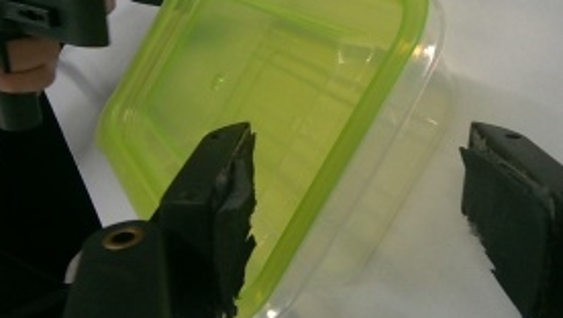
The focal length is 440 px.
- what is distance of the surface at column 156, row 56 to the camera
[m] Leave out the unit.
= 0.206
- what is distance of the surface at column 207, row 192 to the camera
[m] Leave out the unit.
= 0.075
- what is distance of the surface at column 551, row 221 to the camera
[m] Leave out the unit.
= 0.065
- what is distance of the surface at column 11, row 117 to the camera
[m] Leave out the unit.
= 0.277
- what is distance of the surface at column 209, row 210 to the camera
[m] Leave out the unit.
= 0.073
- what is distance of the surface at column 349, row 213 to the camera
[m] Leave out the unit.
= 0.159
